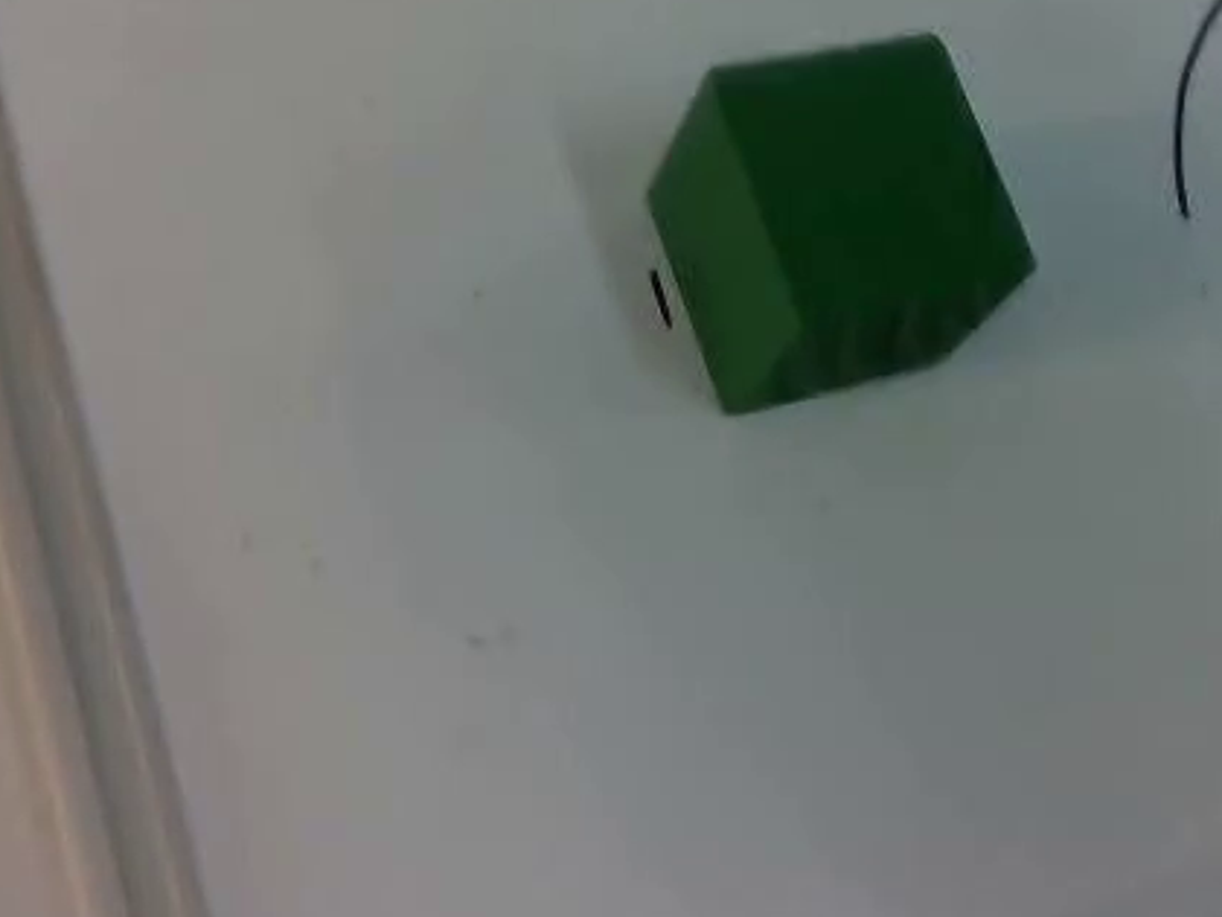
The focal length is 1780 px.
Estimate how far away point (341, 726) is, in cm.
30.8
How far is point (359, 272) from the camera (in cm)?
34.0
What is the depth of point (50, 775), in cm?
29.1
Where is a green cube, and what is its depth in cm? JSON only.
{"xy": [836, 222], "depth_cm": 31.7}
